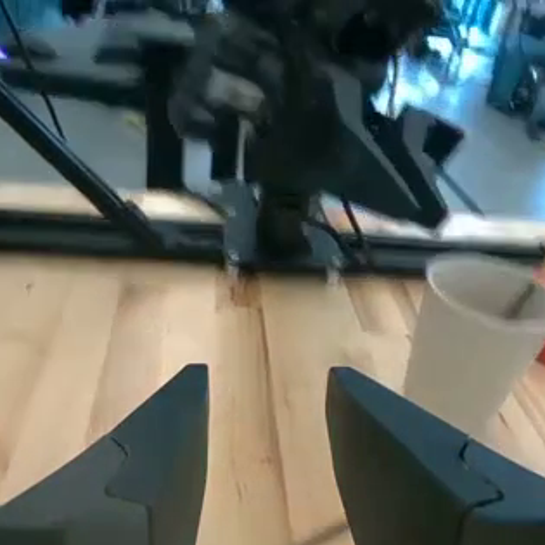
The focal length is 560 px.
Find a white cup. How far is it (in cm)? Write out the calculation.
Location: (476, 346)
Edge pixels: (423, 302), (525, 370)
Size in pixels = √((525 − 423)² + (370 − 302)²) = 123 px
Real size ≈ 7.8 cm
Distance from the camera = focal length × real size ÷ size in pixels = 560 × 7.8 ÷ 123 = 35.5 cm
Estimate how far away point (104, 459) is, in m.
0.07
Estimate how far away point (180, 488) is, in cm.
7.6
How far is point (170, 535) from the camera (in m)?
0.07
